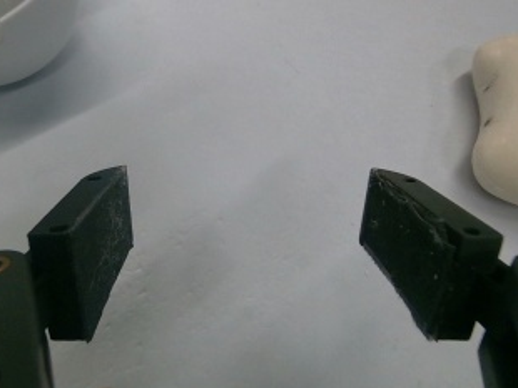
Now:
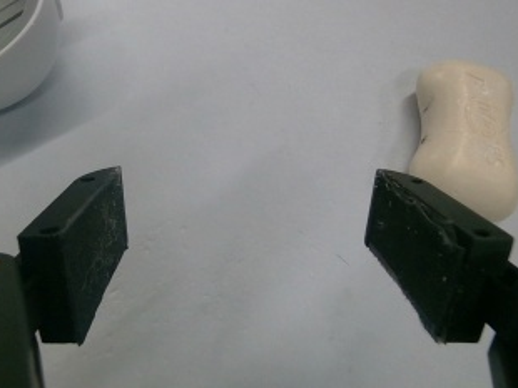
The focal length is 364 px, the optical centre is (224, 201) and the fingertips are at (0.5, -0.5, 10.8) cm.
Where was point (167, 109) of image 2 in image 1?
[195, 89]
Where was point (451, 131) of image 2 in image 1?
out of view
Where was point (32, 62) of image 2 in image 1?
[49, 27]
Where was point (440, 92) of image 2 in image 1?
[506, 68]
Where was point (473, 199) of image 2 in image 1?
out of view
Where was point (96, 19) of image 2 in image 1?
out of view
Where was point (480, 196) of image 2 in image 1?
out of view
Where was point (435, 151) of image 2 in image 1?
[505, 133]
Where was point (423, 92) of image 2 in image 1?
[483, 70]
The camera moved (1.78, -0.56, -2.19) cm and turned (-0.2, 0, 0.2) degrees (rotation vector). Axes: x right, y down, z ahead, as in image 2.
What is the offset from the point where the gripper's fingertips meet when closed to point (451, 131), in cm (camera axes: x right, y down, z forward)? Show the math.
In image 1: out of view, so can't triangulate
Depth ≈ 17.6 cm
Right of the camera = (x - centre x) × depth / focal length = (451 - 224) × 17.6 / 364 = 11.0 cm
Down from the camera = (y - centre y) × depth / focal length = (131 - 201) × 17.6 / 364 = -3.4 cm
From the fingertips = (right, down, depth) - fingertips = (11.0, -3.4, 17.6) - (0.5, -0.5, 10.8) = (10.5, -2.9, 6.8) cm
Between the fingers? no
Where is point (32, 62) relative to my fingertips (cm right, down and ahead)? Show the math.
In image 1: (49, 27)
Lens distortion: small
Without the rotation = (49, 27) rotated by (0.2, 0, -0.2) degrees = (48, 26)
Parallax in y = 26 - 62 = -36 px
Pixels from centre = 26 - 201 = -175 px
Depth = (focal length × move down - pixels from centre × move ahead) / parallax = (364 × (-0.56) - (-175) × (-2.19)) / (-36) = (-203.84 - 383.25) / (-36) = -587.09 / (-36) = 16.3 cm
Right of the camera = (x - centre x) × depth / focal length = (32 - 224) × 16.3 / 364 = -8.6 cm
Down from the camera = (y - centre y) × depth / focal length = (62 - 201) × 16.3 / 364 = -6.2 cm
From the fingertips = (right, down, depth) - fingertips = (-8.6, -6.2, 16.3) - (0.5, -0.5, 10.8) = (-9.1, -5.7, 5.5) cm
Between the fingers? no
